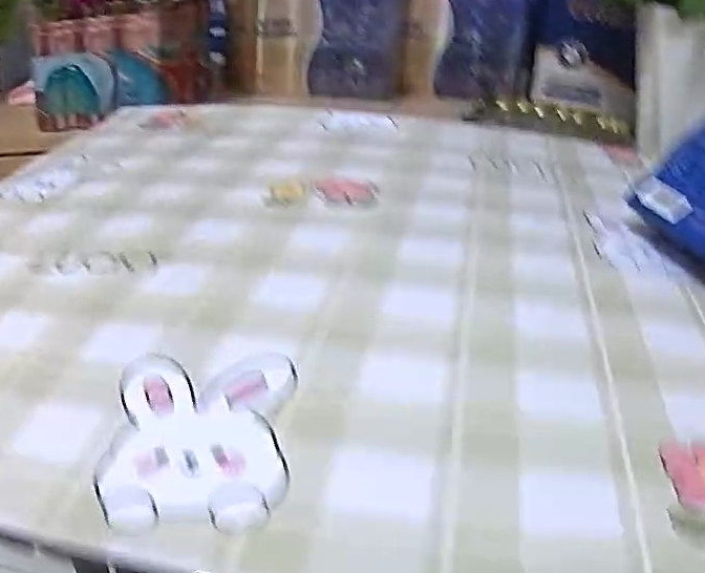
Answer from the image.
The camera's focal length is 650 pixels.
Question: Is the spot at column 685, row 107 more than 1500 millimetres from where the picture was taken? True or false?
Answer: False.

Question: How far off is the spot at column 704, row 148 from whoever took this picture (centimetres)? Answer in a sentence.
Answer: The spot at column 704, row 148 is at a depth of 38.6 centimetres.

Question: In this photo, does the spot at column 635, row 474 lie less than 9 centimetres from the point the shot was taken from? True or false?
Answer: False.

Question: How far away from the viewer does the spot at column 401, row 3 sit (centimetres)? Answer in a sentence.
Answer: The depth of the spot at column 401, row 3 is 80.1 centimetres.

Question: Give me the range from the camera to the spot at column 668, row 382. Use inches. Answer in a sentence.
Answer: The spot at column 668, row 382 lies at roughly 10.5 inches from the camera.

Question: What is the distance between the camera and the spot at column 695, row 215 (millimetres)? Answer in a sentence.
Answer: The distance from the camera to the spot at column 695, row 215 is 361 millimetres.

